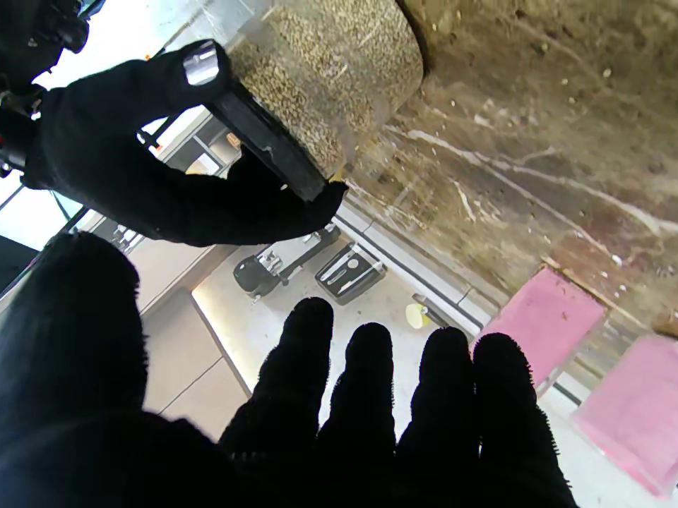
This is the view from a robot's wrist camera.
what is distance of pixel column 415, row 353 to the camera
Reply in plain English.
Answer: Along the camera's viewing axis, pixel column 415, row 353 is 58.9 centimeters out.
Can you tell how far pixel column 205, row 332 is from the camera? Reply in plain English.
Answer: Seen from the camera, pixel column 205, row 332 lies at a depth of 71.2 centimeters.
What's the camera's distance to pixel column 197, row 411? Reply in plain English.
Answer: From the viewpoint of this photo, pixel column 197, row 411 is 63.1 centimeters away.
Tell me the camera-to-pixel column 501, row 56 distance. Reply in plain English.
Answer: Looking through the camera, pixel column 501, row 56 is about 15.9 centimeters away.
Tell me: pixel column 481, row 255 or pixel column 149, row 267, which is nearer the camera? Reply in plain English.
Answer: Of pixel column 481, row 255 and pixel column 149, row 267, the one in front from the camera's view is pixel column 481, row 255.
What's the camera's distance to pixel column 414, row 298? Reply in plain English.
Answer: Pixel column 414, row 298 is at a depth of 64.4 centimeters.
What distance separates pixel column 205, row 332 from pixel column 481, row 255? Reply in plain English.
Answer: Taking depth into account, pixel column 205, row 332 and pixel column 481, row 255 are 53.2 centimeters apart.
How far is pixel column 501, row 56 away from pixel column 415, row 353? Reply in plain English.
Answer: The real-world distance between pixel column 501, row 56 and pixel column 415, row 353 is approximately 49.1 centimeters.
